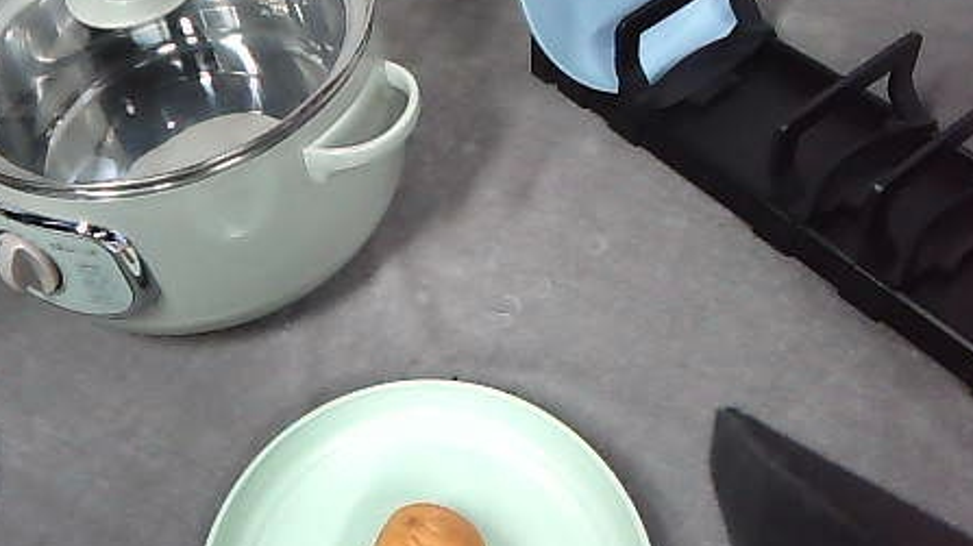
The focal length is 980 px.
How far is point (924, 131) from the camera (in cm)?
54.3
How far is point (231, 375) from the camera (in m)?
0.540
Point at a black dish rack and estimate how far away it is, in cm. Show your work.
Location: (845, 177)
Opposite edges: (774, 246), (920, 46)
Size in pixels = sqrt((920 - 774)**2 + (246 - 46)**2) = 248 px
Real size ~ 13.2 cm
Distance = focal length * real size / size in pixels = 980 * 13.2 / 248 = 52.2 cm
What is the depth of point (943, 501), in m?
0.441
